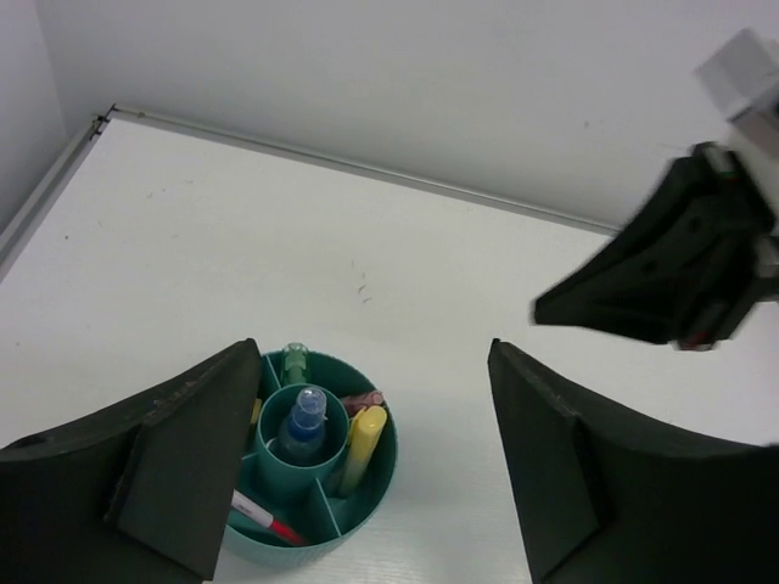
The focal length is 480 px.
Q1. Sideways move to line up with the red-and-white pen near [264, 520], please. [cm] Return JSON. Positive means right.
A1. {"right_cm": -8.4}

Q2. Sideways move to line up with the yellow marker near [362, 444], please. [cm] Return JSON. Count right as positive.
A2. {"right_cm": -1.5}

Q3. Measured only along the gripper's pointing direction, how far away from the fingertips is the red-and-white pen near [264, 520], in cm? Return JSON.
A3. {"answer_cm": 1.1}

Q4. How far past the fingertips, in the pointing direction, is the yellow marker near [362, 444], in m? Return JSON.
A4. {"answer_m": 0.048}

